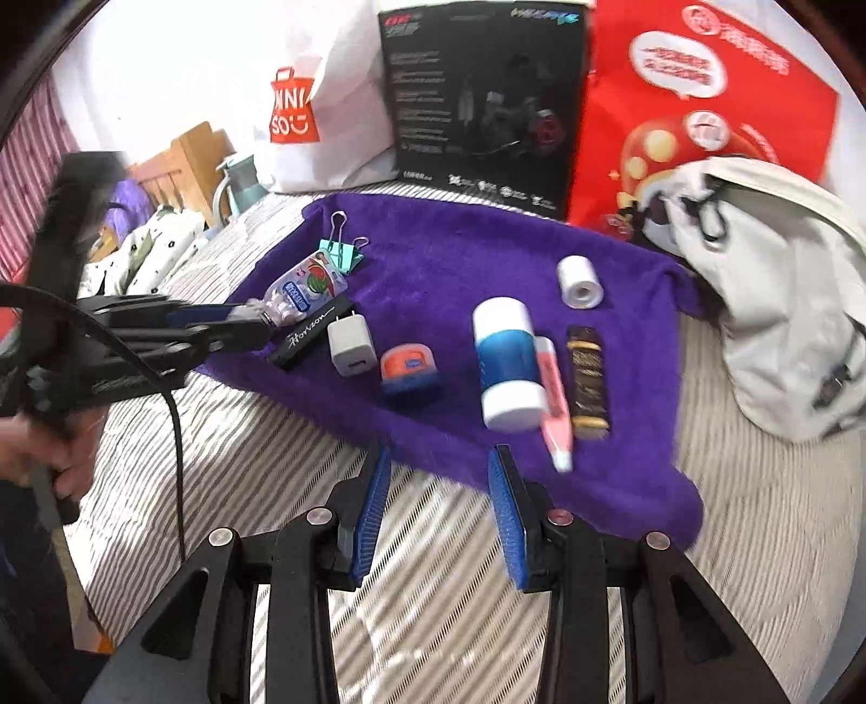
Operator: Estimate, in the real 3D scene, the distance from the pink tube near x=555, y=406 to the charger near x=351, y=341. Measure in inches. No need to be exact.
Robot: Just about 5 in.
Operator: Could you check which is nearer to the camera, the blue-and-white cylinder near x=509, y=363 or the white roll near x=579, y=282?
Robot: The blue-and-white cylinder is the nearer one.
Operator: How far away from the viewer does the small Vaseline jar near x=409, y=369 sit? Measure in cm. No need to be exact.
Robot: It's 20 cm away.
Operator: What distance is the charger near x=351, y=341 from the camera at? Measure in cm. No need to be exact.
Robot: Roughly 20 cm from the viewpoint.
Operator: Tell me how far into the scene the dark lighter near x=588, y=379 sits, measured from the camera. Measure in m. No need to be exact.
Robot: Close to 0.19 m.
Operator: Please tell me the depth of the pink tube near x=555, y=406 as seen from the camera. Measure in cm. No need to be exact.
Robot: Roughly 18 cm.
